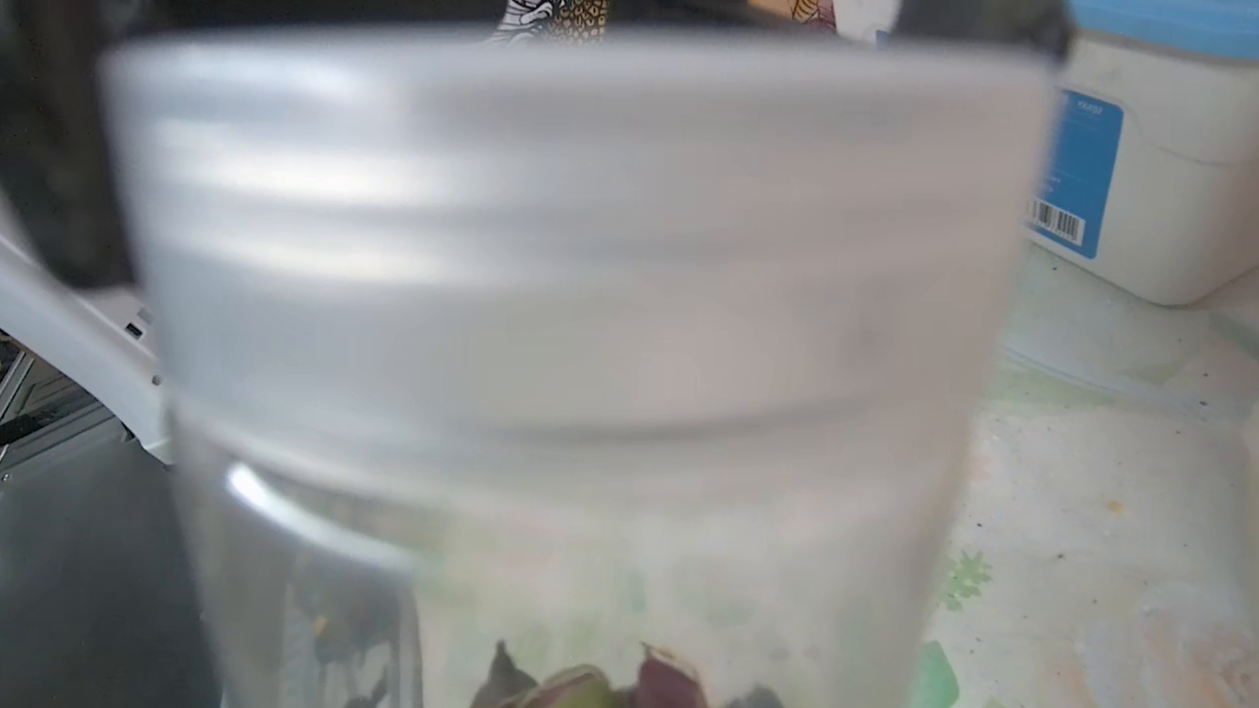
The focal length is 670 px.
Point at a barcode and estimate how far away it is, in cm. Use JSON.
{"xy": [1058, 222], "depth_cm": 41.6}
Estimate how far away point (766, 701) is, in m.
0.086
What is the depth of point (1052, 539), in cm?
33.0
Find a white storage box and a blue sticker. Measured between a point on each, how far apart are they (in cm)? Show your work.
White storage box: at (1163, 196), depth ≈ 35.3 cm
Blue sticker: at (1078, 166), depth ≈ 38.5 cm
Gap across the image ≈ 3.1 cm
Depth gap = 38.5 - 35.3 = 3.2 cm
Total distance = √(gap across the image² + depth gap²) = √(3.1² + 3.2²) = 4.5 cm
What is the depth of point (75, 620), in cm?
53.7
